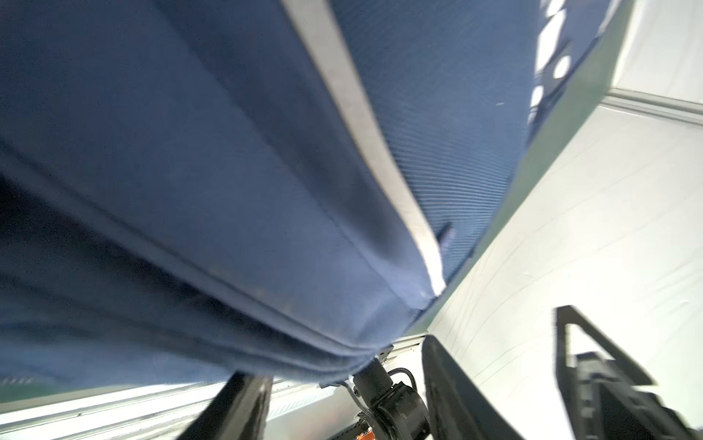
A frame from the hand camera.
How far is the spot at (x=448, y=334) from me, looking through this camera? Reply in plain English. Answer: The camera is separated from the spot at (x=448, y=334) by 703 millimetres.
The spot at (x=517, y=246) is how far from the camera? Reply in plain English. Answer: Along the camera's viewing axis, the spot at (x=517, y=246) is 647 millimetres out.
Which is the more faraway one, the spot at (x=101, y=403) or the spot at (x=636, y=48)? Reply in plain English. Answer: Of the spot at (x=101, y=403) and the spot at (x=636, y=48), the more distant from the viewpoint is the spot at (x=636, y=48).
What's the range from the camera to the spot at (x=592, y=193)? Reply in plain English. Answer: The depth of the spot at (x=592, y=193) is 582 millimetres.
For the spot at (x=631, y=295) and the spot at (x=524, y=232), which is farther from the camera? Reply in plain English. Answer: Given the spot at (x=631, y=295) and the spot at (x=524, y=232), the farther one from the lens is the spot at (x=524, y=232).
